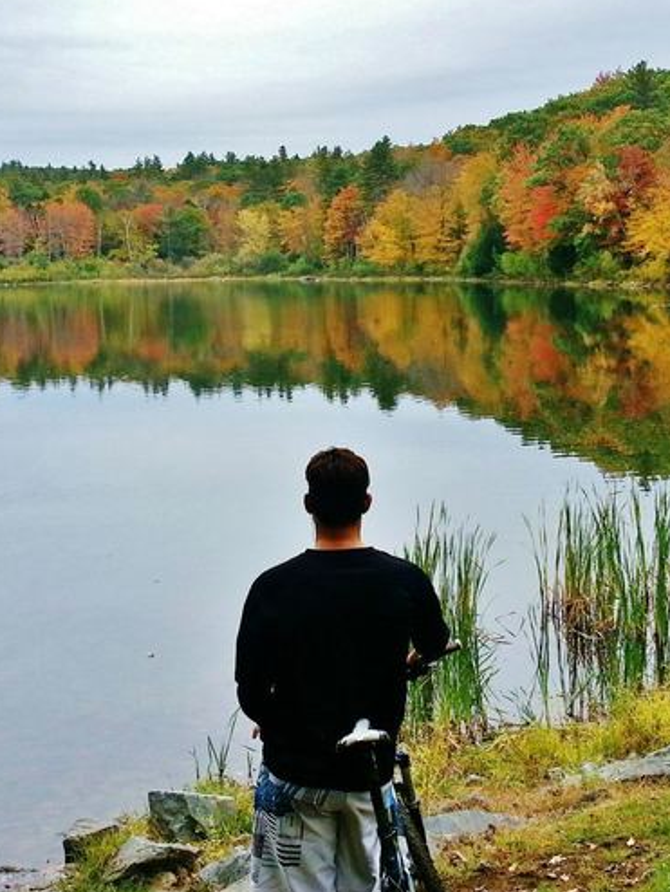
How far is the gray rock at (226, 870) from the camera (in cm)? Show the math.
Edges: (199, 881), (250, 851)
Physical size ≈ 37.4 cm
Size in the image = √((250 − 199)² + (881 − 851)²) = 59 px
Focal length ≈ 1090 px
Depth = focal length × physical size ÷ size in the image = 1090 × 37.4 ÷ 59 = 690.9 cm
